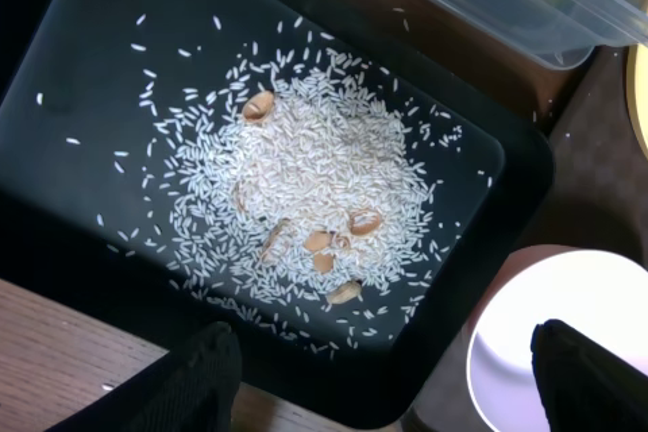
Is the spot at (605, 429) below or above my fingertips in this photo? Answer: below
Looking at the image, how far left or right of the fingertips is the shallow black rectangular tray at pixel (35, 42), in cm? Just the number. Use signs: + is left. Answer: +17.1
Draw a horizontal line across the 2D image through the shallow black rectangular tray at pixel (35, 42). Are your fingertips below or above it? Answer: below
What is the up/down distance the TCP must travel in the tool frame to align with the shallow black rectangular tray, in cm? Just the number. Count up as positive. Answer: +4.3
